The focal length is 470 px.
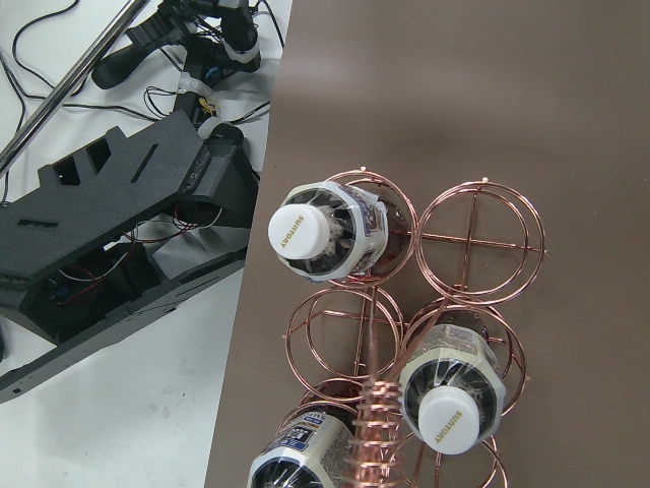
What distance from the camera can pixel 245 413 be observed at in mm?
485

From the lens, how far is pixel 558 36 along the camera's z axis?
1.370 ft

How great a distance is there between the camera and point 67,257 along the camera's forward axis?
436 mm

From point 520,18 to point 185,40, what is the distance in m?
0.354

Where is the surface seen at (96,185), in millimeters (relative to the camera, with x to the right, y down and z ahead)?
(-228, -61, 471)

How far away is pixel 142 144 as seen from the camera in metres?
0.490

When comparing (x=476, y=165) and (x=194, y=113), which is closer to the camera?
(x=476, y=165)

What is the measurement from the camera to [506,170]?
429mm

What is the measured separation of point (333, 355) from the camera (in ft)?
1.527

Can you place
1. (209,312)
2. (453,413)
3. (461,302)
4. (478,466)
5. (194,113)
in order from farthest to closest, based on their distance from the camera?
(209,312), (194,113), (478,466), (461,302), (453,413)

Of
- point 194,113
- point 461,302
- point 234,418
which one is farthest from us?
point 194,113

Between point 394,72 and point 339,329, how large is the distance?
25.2 centimetres

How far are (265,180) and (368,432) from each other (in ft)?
0.906

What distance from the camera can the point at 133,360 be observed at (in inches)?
24.59

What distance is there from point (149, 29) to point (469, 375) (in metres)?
0.479

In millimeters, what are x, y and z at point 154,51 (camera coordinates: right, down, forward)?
(-216, -248, 598)

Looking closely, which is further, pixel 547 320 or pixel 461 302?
pixel 547 320

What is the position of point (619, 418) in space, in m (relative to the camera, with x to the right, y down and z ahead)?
(0.260, 0.152, 0.416)

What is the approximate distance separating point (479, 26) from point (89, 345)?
1.666 feet

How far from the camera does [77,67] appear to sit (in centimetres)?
58.5

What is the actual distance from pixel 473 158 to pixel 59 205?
1.327 ft

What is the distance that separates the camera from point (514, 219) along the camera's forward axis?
1.409 feet
